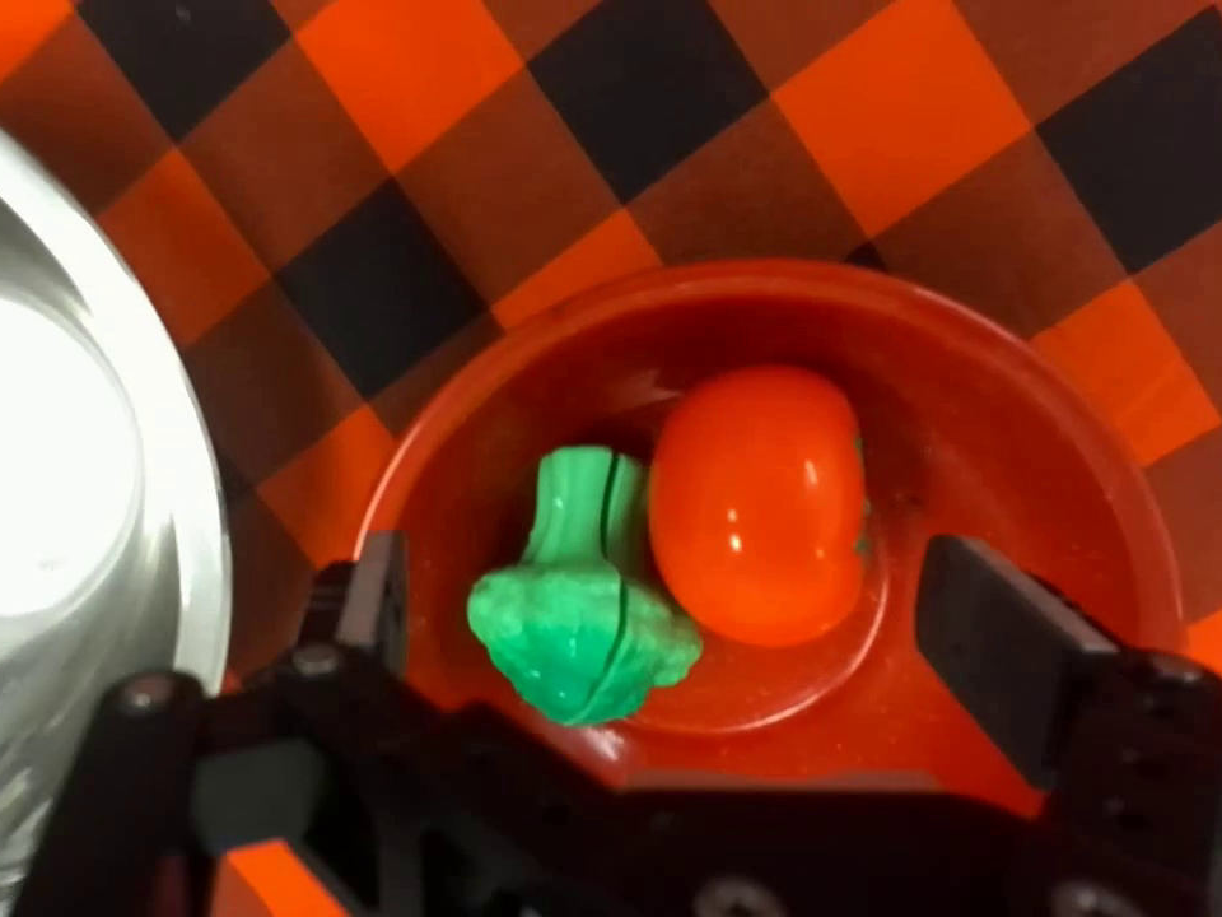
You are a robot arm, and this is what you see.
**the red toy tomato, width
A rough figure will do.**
42 millimeters

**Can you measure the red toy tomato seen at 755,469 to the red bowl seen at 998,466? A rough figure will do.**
56 millimeters

